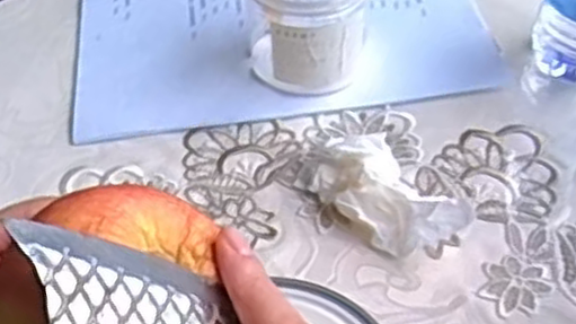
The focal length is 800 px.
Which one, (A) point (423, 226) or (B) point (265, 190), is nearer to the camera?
(A) point (423, 226)

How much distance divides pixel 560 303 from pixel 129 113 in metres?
0.290

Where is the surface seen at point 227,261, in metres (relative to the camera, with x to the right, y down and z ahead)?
(-0.020, 0.033, 0.267)

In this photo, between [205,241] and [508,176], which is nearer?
[205,241]

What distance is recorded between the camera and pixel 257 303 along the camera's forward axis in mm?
258

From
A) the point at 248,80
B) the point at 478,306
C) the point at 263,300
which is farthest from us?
the point at 248,80

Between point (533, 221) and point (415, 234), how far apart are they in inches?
2.91

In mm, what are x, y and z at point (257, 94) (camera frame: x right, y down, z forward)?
(-21, -46, 544)

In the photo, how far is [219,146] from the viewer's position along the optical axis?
1.688 feet

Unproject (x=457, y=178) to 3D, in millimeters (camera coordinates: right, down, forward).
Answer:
(102, 10, 490)

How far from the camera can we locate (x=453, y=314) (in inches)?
16.98

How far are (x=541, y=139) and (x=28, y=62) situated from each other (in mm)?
359

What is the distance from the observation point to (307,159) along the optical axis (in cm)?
49.4

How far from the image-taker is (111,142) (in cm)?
51.9

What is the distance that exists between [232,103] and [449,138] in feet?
0.472

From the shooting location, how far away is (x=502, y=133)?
511 millimetres

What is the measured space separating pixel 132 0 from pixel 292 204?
234 millimetres

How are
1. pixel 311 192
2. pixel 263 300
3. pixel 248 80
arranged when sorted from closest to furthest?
pixel 263 300 → pixel 311 192 → pixel 248 80

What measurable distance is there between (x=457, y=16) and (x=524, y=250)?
7.98 inches

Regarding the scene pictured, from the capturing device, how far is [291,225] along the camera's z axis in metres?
0.472

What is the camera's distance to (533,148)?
0.503 metres

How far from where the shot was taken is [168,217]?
0.273 metres

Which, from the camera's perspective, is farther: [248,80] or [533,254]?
[248,80]
